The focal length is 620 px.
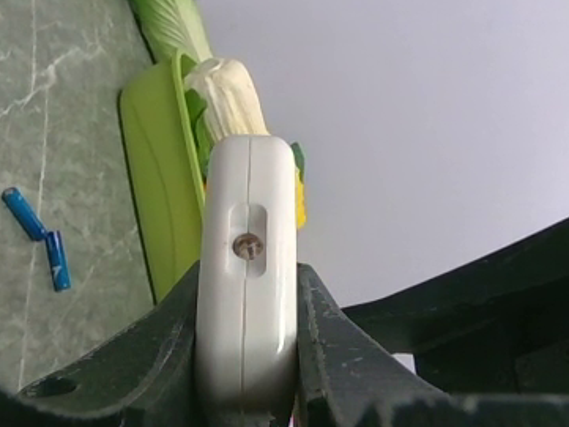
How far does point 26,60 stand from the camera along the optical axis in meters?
0.48

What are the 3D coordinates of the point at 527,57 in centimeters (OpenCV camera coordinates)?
(34.6, -22.2, 87.1)

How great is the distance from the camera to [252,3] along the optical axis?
95.2 centimetres

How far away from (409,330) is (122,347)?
15.4 centimetres

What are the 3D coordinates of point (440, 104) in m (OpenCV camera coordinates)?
(0.223, -0.156, 0.880)

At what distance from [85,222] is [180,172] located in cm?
12.5

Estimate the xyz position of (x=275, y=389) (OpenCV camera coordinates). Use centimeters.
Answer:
(-0.2, 2.9, 10.2)

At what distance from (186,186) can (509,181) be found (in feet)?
1.54

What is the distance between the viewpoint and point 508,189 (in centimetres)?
84.6

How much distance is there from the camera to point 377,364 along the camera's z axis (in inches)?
3.39

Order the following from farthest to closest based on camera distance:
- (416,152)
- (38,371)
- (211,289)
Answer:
(416,152)
(38,371)
(211,289)

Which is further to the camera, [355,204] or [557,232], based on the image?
[355,204]

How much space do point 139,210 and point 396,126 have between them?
415 millimetres

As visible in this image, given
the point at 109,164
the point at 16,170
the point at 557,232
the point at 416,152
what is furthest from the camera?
the point at 416,152

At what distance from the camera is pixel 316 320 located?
0.340 feet

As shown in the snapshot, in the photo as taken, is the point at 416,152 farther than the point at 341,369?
Yes

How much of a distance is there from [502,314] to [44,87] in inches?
16.38

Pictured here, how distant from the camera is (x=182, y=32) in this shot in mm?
795

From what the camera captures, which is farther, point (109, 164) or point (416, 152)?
point (416, 152)

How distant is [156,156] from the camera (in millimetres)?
630

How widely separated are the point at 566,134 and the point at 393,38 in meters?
0.28

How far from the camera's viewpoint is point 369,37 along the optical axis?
914 millimetres

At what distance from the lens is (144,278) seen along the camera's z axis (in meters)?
0.62
